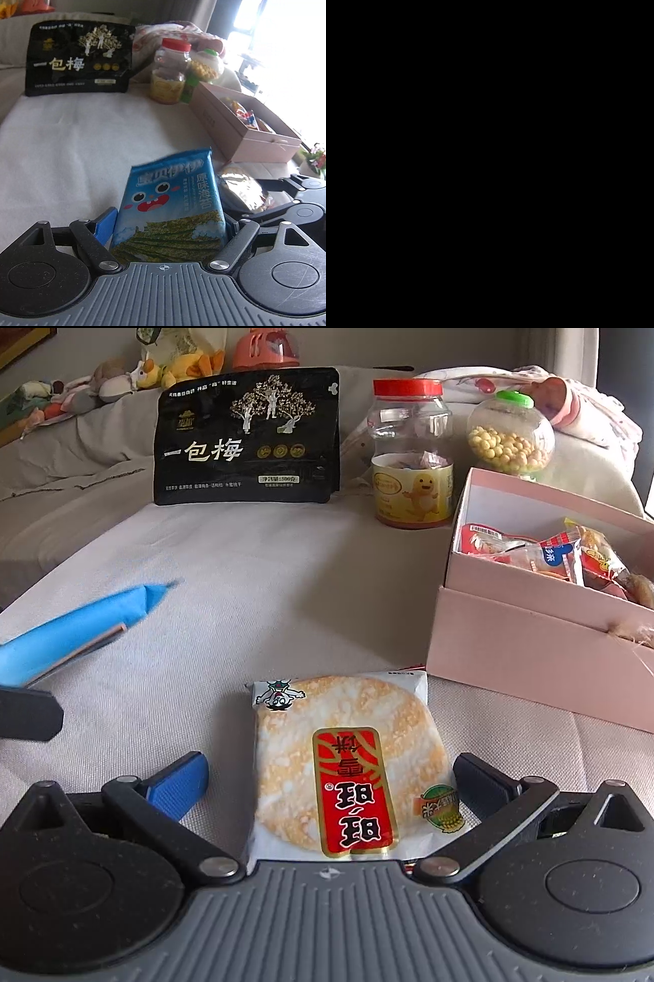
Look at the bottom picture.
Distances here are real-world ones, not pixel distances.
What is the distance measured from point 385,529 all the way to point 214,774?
27.6 centimetres

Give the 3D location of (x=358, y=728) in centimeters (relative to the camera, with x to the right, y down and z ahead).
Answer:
(1.2, 2.9, 14.5)

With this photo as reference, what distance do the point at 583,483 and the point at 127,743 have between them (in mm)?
464

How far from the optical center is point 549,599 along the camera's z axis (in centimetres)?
13.6

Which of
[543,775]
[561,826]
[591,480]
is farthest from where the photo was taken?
[591,480]

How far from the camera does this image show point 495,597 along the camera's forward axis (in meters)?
0.147

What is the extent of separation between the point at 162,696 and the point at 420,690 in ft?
0.422

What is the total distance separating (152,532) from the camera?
0.361 meters

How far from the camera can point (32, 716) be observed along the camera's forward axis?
10.0 centimetres

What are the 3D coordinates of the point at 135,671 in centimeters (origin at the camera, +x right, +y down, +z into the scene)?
(-11.0, 0.9, 19.5)

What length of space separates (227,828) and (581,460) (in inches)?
17.77

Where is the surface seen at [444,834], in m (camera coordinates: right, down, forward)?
(0.040, 0.061, 0.113)

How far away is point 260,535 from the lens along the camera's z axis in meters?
0.332

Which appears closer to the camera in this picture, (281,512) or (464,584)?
(464,584)

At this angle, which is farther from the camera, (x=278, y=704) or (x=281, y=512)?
(x=281, y=512)

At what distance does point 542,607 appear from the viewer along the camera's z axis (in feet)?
0.459

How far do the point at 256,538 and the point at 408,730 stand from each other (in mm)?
247

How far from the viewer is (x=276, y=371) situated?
338mm

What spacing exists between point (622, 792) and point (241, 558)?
11.54 inches

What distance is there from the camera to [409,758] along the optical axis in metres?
0.136

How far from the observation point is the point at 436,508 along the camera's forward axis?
0.327m

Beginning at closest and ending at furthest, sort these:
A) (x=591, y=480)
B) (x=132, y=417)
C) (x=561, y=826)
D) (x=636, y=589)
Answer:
1. (x=561, y=826)
2. (x=636, y=589)
3. (x=591, y=480)
4. (x=132, y=417)

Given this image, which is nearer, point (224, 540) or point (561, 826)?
point (561, 826)
